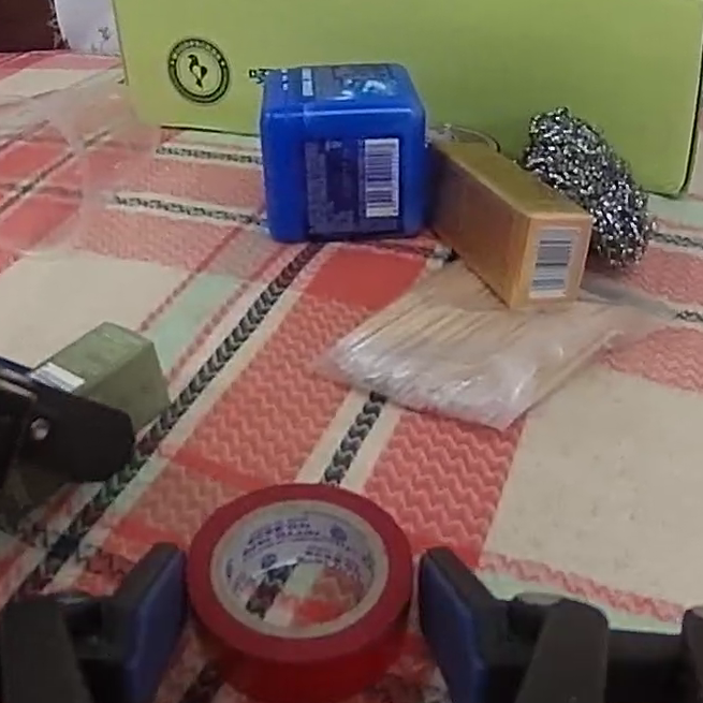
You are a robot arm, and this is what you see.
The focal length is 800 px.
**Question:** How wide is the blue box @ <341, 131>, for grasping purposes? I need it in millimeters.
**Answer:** I'd put it at 59 mm.

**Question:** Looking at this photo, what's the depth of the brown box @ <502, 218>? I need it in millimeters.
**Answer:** The camera is 243 mm from the brown box @ <502, 218>.

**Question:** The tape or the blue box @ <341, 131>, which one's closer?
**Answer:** The tape is closer to the camera.

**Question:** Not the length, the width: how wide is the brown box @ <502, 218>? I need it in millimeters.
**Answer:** Roughly 38 mm.

